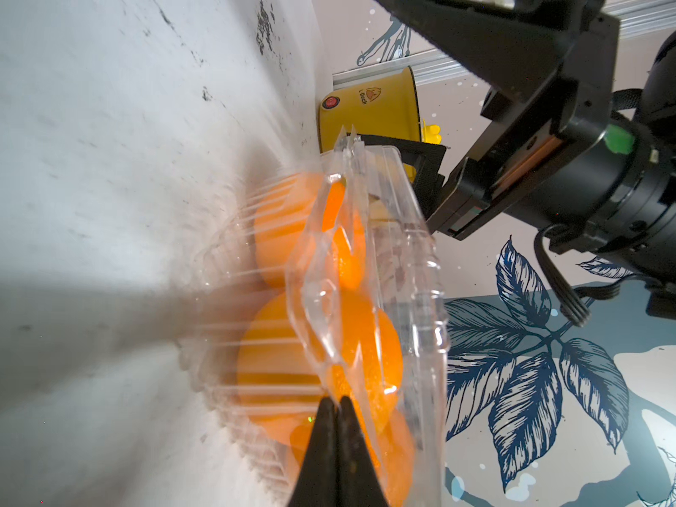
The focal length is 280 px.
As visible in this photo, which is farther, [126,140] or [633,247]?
[633,247]

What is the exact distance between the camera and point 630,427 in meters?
0.382

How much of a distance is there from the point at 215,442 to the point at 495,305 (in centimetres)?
44.2

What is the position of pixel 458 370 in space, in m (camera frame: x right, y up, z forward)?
(0.186, -0.169, 0.447)

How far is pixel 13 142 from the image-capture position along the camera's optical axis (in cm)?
5.9

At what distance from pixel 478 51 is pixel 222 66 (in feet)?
0.395

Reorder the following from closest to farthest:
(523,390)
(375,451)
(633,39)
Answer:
(375,451)
(523,390)
(633,39)

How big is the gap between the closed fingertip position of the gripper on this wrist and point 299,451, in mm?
32

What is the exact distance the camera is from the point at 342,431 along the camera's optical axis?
0.257 feet

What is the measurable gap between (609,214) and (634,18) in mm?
624

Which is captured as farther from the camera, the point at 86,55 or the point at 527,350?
the point at 527,350

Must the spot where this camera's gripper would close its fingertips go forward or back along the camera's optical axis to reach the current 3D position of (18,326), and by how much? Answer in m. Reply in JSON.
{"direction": "back", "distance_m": 0.038}

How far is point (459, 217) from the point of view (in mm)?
168

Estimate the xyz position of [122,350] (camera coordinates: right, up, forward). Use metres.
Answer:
(-0.062, -0.026, 0.081)

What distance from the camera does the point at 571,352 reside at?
41.0 cm

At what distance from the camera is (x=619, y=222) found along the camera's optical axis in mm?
135

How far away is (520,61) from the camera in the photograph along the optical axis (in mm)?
99

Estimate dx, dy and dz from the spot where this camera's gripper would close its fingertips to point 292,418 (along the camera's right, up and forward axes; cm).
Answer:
(-1.6, -0.9, 1.2)

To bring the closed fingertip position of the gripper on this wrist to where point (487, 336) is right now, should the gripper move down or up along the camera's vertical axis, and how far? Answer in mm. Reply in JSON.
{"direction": "down", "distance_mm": 70}

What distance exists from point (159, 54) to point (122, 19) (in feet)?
0.048

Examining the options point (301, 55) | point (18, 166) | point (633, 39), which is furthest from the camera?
point (633, 39)

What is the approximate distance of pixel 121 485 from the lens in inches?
3.08

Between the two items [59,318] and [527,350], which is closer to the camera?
[59,318]

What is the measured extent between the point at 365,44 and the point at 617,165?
1.726ft

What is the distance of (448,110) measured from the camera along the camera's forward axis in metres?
0.544

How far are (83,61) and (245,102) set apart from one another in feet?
0.329

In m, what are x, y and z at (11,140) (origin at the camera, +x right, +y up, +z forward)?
(-0.069, 0.022, 0.058)
